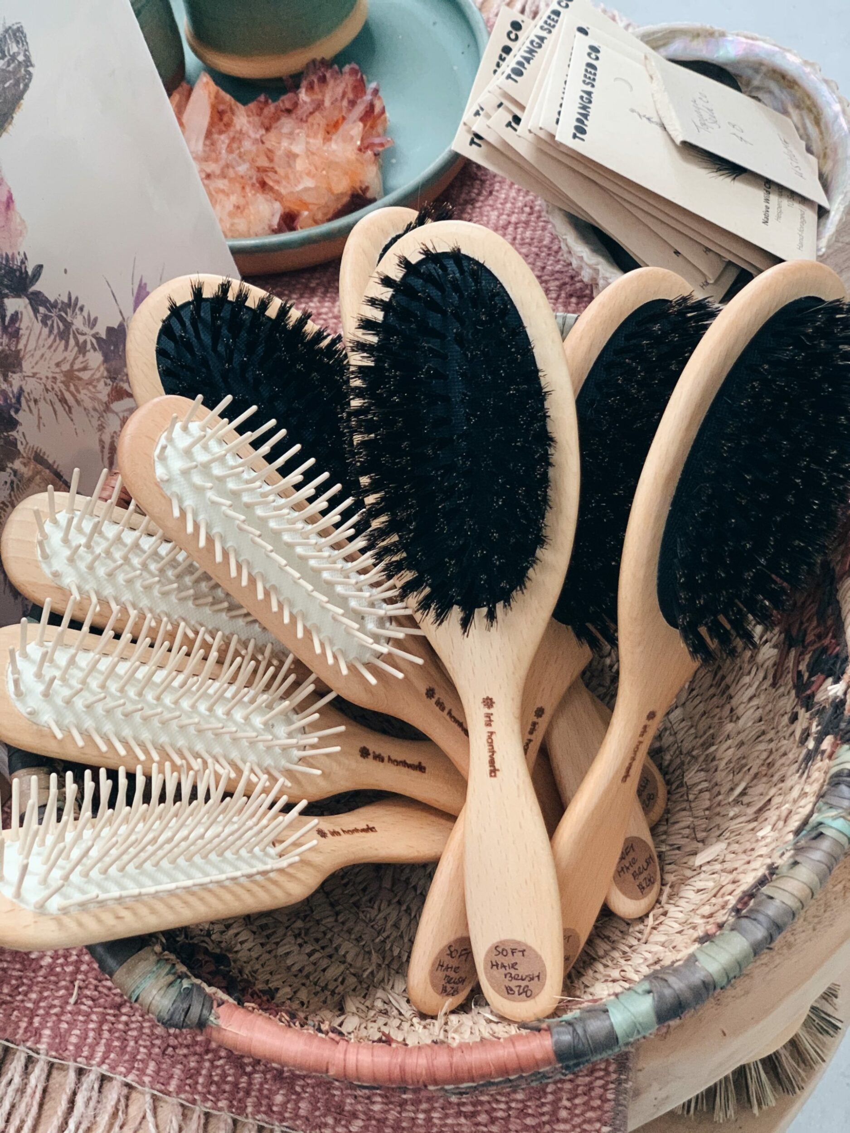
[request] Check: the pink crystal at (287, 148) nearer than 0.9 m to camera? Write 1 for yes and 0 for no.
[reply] 1
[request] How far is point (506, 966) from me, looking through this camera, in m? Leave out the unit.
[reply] 0.394
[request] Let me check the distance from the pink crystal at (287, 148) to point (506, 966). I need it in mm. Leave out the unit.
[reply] 360
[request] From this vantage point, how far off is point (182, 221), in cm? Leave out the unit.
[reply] 51.9
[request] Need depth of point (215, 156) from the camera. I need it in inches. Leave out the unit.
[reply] 24.2
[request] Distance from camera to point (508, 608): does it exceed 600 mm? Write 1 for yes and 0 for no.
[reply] 0
